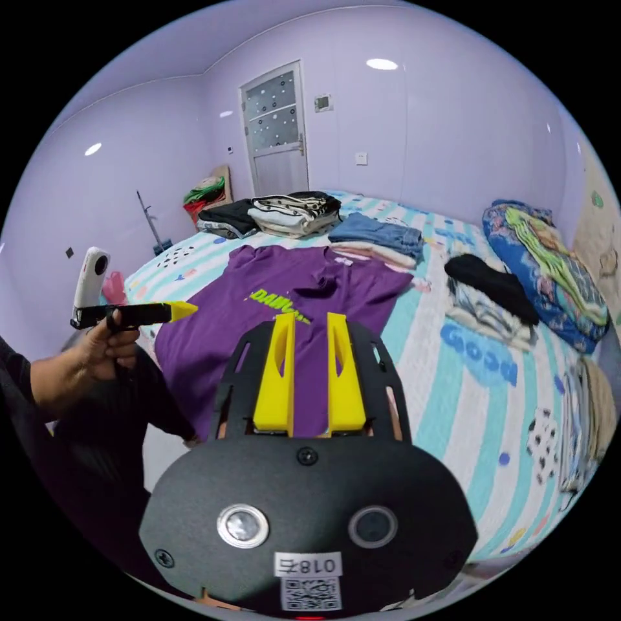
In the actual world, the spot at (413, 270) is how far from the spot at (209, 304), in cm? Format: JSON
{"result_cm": 59.3}
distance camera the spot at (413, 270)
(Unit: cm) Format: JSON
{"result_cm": 50.8}
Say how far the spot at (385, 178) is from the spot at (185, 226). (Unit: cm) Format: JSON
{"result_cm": 255.1}
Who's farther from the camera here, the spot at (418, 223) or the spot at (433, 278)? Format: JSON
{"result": "spot at (418, 223)"}
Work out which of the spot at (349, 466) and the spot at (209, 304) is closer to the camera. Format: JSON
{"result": "spot at (349, 466)"}
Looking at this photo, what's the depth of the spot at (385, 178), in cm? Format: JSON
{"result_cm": 108.6}
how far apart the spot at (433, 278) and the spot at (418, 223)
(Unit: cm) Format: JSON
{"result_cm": 58.5}
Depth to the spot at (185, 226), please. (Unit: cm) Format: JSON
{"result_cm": 203.2}
